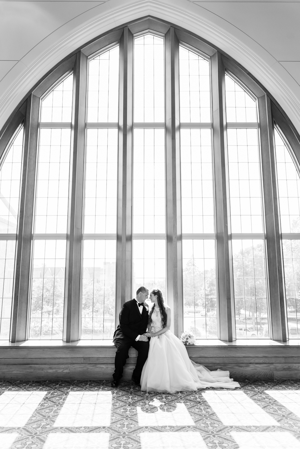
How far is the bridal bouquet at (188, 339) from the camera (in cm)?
528.1
